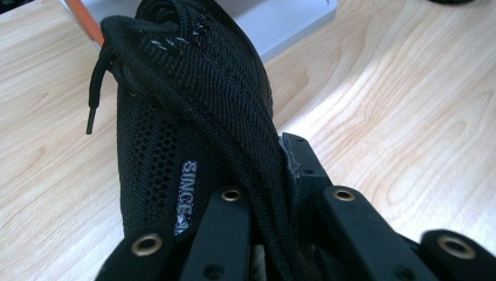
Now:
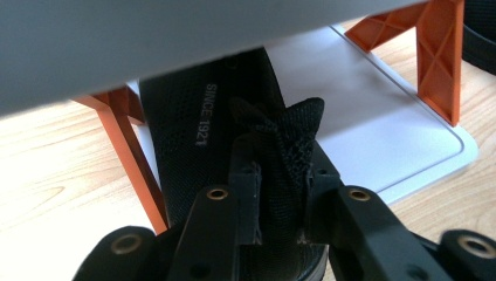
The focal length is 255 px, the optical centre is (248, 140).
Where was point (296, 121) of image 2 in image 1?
moved
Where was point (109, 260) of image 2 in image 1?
on the gripper
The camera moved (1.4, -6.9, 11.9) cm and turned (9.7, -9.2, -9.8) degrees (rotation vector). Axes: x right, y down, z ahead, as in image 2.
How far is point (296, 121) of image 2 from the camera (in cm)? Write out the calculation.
Match in image 1: it moved, so can't triangulate
Depth ~ 8.5 cm
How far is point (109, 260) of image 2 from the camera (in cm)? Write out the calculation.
Match in image 1: it moves with the camera, so can't triangulate
Depth ~ 5.2 cm
